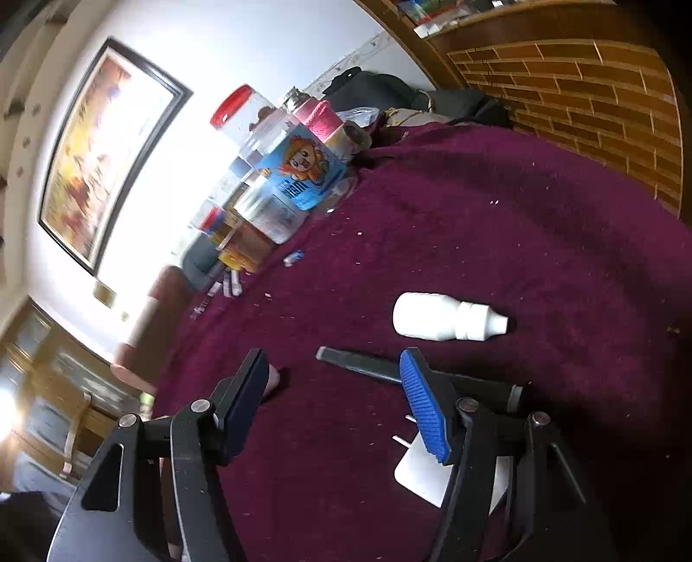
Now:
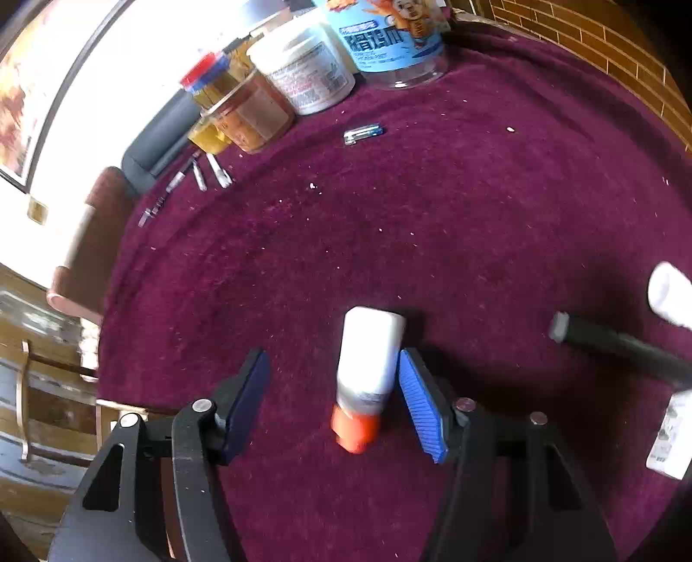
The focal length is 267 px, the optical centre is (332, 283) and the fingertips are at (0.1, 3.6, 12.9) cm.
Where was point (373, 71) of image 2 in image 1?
[305, 209]
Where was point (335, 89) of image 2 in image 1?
[290, 225]
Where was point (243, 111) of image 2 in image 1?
[239, 247]
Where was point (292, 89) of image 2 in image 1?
[264, 229]
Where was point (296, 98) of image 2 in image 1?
[269, 234]
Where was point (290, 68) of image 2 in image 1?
[258, 217]
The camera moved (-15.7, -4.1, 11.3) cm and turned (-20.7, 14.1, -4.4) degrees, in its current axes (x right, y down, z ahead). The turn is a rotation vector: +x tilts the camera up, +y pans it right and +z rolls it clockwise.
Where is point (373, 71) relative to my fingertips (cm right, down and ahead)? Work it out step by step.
In image 1: (305, 209)
Lens distortion: too large to triangulate
Estimated depth ≈ 20.1 cm
Right of the camera ≈ 4.2 cm
Down from the camera ≈ -21.1 cm
Offset = (right, down, depth) - fingertips = (4.2, -21.1, 20.1) - (0.1, 3.6, 12.9) = (4.1, -24.7, 7.2) cm
Between the fingers? no
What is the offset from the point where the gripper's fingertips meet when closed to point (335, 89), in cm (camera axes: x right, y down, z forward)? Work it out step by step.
In image 1: (290, 225)
Lens distortion: noticeable, but triangulation still works here
Without the rotation = (290, 225) rotated by (20.7, -14.1, 4.4) degrees = (214, 92)
Disparity in x = 214 - 335 = -121 px
Pixels from centre = 214 - 332 = -118 px
Depth = (focal length · move right - pixels from centre · move ahead) / disparity = (267 · (-15.7) - (-118) · 11.3) / (-121) = (-4191.9 - (-1333.4)) / (-121) = -2858.5 / (-121) = 23.6 cm
Right of the camera ≈ 0.4 cm
Down from the camera ≈ -21.2 cm
Offset = (right, down, depth) - fingertips = (0.4, -21.2, 23.6) - (0.1, 3.6, 12.9) = (0.3, -24.8, 10.7) cm
Between the fingers? no
